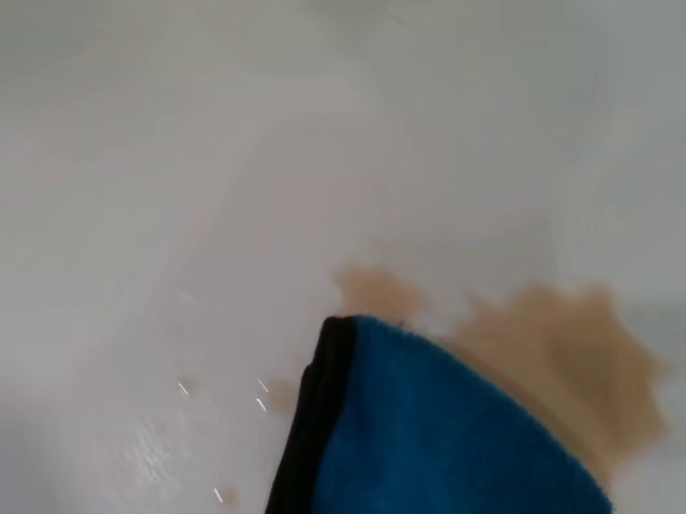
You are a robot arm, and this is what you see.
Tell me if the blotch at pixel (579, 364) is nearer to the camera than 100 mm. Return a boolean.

False

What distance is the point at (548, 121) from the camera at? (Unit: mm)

~227 mm

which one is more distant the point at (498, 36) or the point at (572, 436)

The point at (498, 36)

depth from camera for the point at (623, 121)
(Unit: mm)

~227 mm

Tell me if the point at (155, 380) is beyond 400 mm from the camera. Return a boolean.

False

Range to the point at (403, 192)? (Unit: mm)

~221 mm

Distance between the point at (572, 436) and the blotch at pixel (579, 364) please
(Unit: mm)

~22 mm

